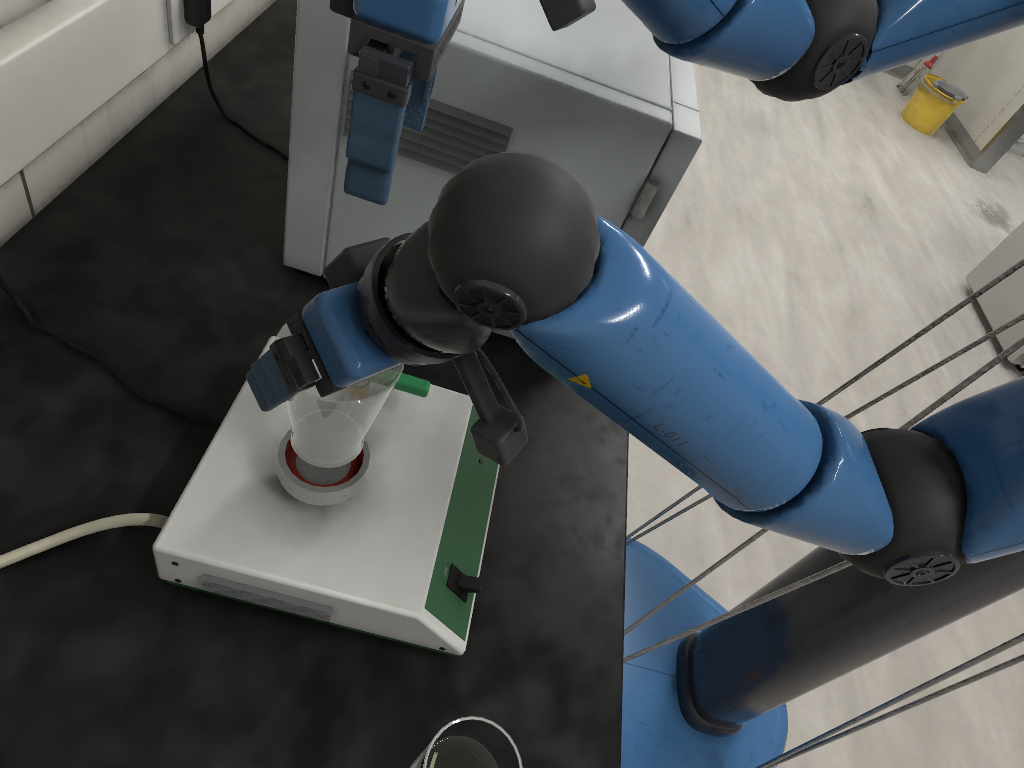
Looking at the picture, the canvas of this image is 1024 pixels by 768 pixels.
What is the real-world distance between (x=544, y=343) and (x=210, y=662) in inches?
16.98

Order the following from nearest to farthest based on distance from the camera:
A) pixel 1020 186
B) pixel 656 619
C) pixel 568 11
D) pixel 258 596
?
pixel 568 11 < pixel 258 596 < pixel 656 619 < pixel 1020 186

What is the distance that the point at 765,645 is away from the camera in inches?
41.33

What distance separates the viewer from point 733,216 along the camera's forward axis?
3.067m

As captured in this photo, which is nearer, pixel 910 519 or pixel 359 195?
pixel 910 519

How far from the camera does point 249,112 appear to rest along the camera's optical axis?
102.9 centimetres

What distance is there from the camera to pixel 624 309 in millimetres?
290

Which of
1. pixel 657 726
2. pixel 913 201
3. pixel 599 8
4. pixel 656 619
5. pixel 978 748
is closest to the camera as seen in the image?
pixel 599 8

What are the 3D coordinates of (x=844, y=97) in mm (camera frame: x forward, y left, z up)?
(4611, -2282, 1966)

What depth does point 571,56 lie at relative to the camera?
0.664 metres

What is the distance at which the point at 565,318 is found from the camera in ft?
0.933

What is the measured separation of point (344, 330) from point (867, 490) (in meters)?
0.302

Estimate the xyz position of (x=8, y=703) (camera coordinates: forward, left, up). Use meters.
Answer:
(0.486, 0.364, -0.231)

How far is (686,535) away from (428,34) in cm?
167.2

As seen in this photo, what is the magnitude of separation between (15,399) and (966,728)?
6.986ft

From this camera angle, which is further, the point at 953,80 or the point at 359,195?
the point at 953,80

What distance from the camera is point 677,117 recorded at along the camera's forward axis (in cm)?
66.1

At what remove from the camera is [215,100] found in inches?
38.83

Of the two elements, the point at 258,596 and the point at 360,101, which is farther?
the point at 258,596

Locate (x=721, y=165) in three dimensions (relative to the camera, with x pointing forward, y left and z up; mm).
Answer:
(3368, -1050, 1095)

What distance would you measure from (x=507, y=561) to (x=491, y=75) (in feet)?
1.533

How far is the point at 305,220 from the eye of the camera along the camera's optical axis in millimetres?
772

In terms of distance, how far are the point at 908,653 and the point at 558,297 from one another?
2000 millimetres
